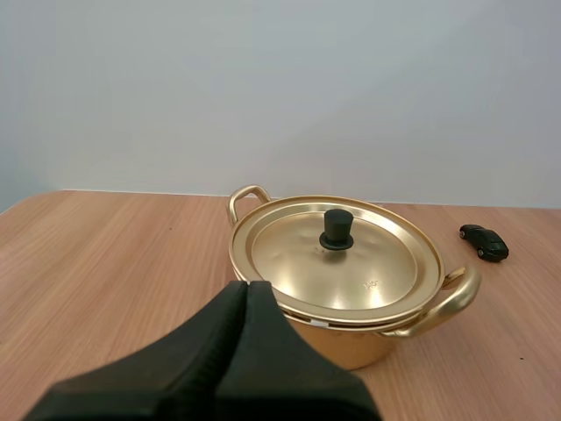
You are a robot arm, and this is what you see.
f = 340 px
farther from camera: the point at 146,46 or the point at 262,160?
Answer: The point at 262,160
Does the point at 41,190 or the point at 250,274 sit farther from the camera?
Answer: The point at 41,190
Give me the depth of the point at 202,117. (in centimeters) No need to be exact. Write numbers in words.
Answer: Forty-five centimetres
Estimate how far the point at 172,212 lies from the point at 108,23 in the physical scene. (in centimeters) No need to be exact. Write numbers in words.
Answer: Twenty-four centimetres
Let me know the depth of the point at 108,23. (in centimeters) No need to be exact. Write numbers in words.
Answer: Forty centimetres
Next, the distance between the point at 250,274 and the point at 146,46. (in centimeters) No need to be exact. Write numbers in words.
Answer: Thirty-three centimetres
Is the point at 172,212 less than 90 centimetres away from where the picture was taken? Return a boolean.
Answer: True
